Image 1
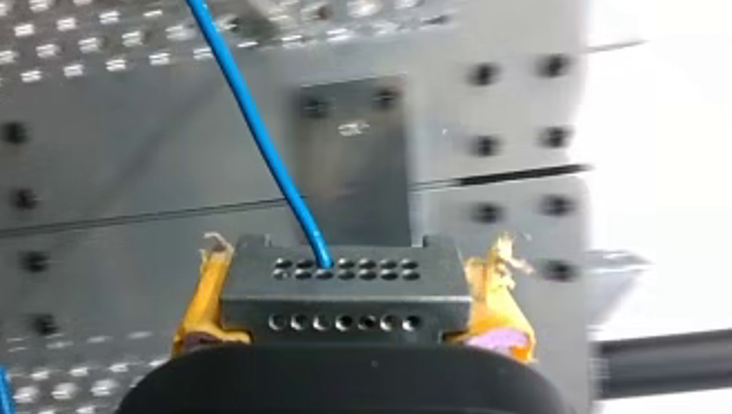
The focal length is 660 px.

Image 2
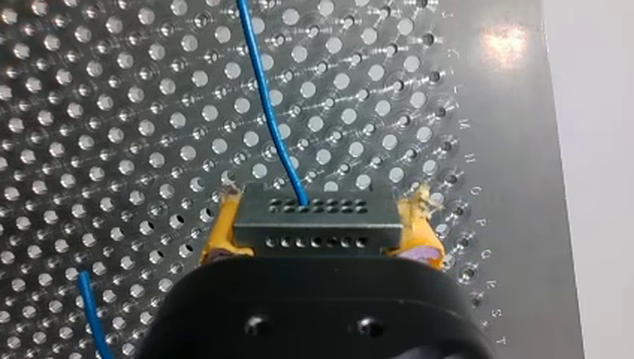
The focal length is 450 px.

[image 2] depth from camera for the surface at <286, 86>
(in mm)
261
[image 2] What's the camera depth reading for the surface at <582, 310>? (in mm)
286
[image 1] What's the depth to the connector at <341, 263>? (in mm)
124
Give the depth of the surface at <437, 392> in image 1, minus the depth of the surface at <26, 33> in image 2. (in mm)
-186
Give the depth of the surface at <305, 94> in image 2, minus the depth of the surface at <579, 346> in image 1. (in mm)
-49
